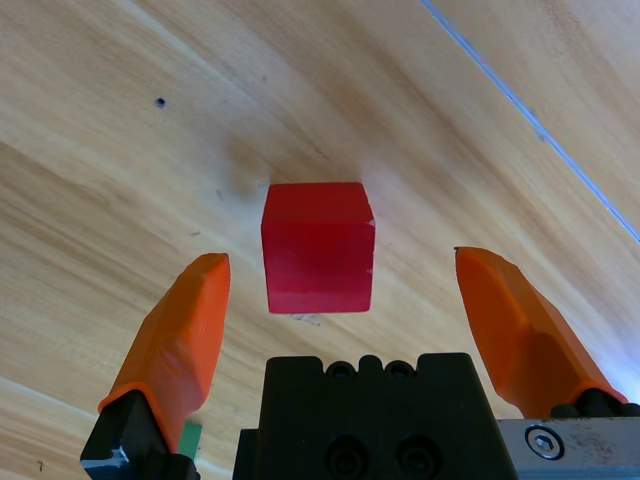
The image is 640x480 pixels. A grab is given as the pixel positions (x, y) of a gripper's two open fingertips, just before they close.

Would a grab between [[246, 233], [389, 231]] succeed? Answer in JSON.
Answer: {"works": true}

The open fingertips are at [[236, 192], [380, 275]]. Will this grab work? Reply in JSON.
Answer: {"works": true}

